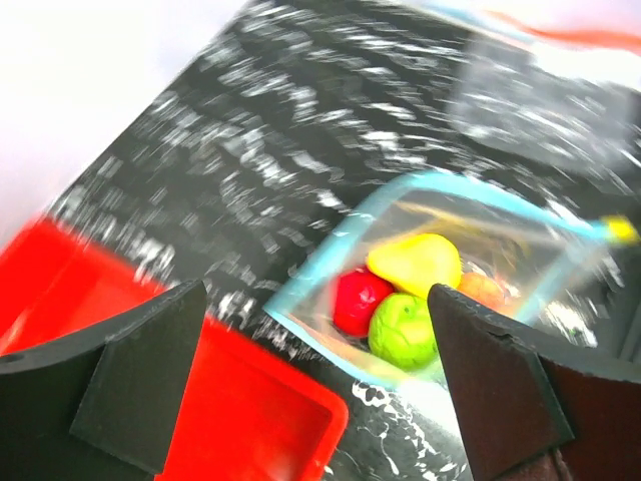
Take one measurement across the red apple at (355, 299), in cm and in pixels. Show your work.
True size ≈ 6.7 cm
Edges: (338, 328), (372, 274)
Apparent size = √((372 − 338)² + (328 − 274)²) = 64 px
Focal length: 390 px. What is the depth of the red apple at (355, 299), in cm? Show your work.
Depth = focal length × true size / apparent size = 390 × 6.7 / 64 = 40.8 cm
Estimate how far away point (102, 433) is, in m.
0.08
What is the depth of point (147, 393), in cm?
10.1
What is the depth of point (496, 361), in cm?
9.5
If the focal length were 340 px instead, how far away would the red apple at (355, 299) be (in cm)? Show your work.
Depth = focal length × true size / apparent size = 340 × 6.7 / 64 = 35.6 cm
